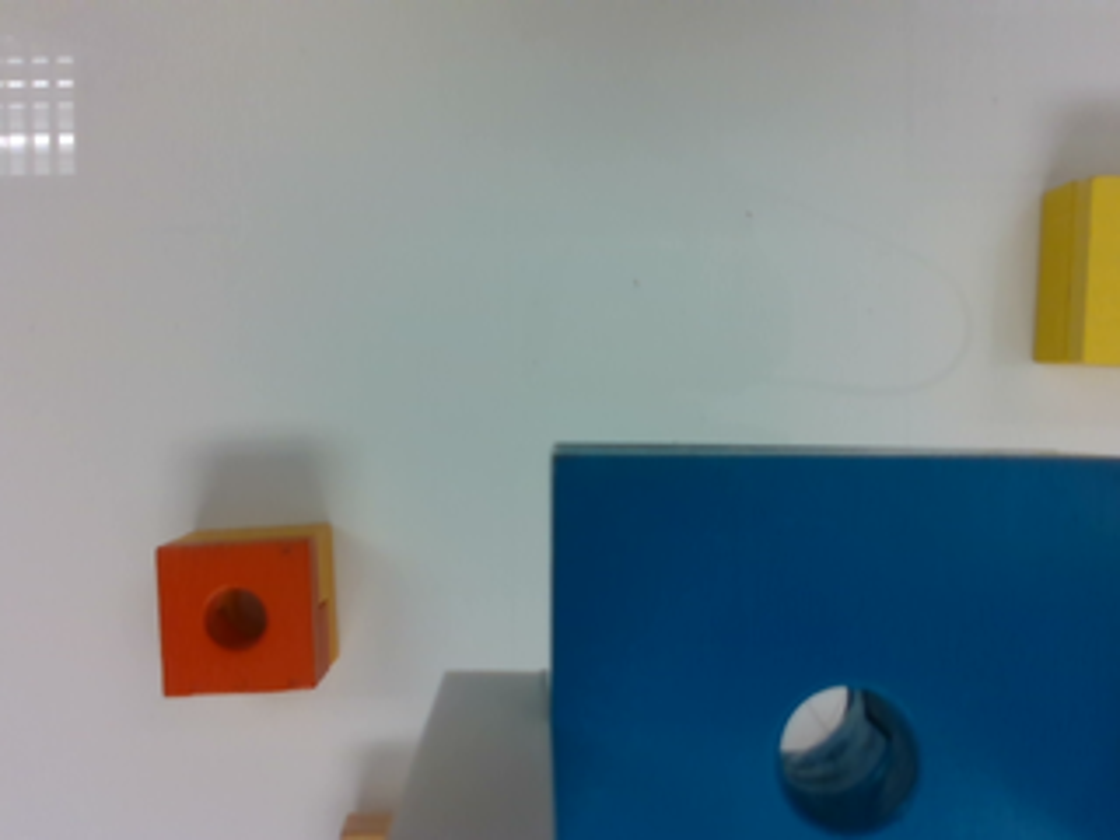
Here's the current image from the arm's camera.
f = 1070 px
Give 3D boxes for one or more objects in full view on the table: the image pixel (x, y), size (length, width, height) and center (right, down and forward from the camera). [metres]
- orange block with hole: [243, 610], [0.042, 0.041, 0.030], [-0.083, 0.050, 0.297] m
- yellow block: [320, 533], [0.054, 0.029, 0.016], [-0.076, 0.040, 0.303] m

